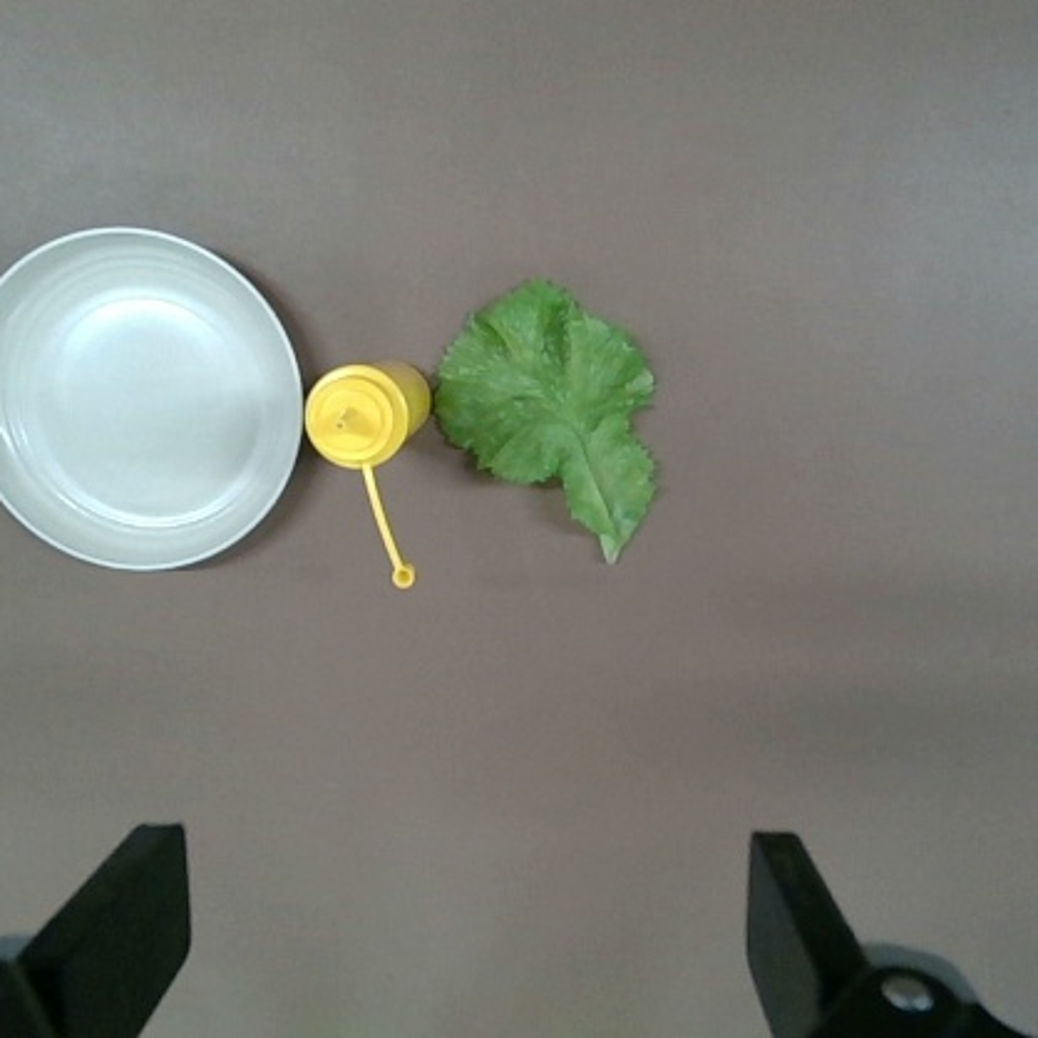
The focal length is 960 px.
Q1. If I crop a thin strip at a time from the right side, which of the leaf or the yellow squeeze bottle at (371,406) stays in the picture longer?
A1. The yellow squeeze bottle.

Q2. If the photo were cut vertically halfway between the leaf and the yellow squeeze bottle at (371,406), would the leaf be on the left or right piece?
A2. Right.

